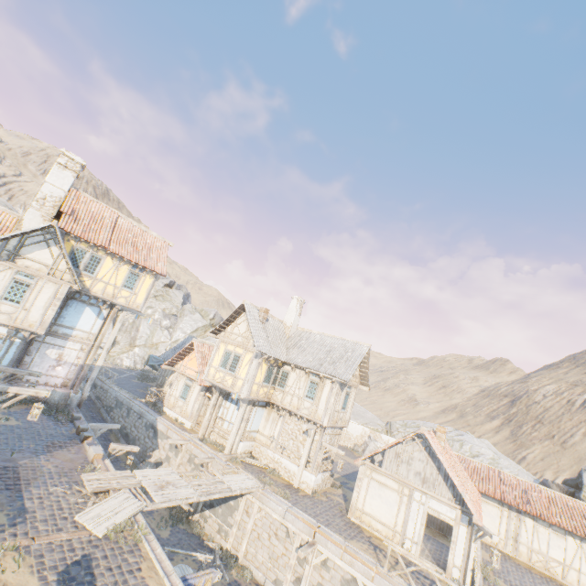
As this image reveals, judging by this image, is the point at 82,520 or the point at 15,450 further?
the point at 15,450

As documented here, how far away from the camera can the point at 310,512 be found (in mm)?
15555

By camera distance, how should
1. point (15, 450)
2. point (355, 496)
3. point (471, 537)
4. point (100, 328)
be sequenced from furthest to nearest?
point (100, 328) → point (355, 496) → point (471, 537) → point (15, 450)

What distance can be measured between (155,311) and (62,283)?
3927 cm

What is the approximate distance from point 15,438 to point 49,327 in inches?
271

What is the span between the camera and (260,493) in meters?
15.8

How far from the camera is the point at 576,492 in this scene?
2686 cm

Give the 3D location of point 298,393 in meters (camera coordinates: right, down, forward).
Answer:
(0.41, 6.92, 20.23)

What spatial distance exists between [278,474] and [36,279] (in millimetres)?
18465

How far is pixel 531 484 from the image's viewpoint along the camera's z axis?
21766 mm

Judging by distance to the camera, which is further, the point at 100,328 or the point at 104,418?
the point at 104,418

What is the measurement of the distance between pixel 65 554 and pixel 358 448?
105 ft

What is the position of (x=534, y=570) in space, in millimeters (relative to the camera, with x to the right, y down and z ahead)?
(14822, 17072, 18000)

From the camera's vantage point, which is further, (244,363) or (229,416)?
(229,416)

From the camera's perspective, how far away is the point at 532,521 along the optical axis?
19.2 m

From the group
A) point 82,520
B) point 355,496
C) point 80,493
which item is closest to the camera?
point 82,520

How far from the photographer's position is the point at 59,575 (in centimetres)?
745

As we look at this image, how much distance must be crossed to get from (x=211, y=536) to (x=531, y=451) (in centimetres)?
5578

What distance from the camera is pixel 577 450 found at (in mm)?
45375

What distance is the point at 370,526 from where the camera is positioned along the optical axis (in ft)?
51.8

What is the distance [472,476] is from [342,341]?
1389 cm

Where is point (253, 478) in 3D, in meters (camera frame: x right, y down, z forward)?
(-2.29, 10.67, 16.86)

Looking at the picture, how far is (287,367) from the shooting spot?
70.5ft
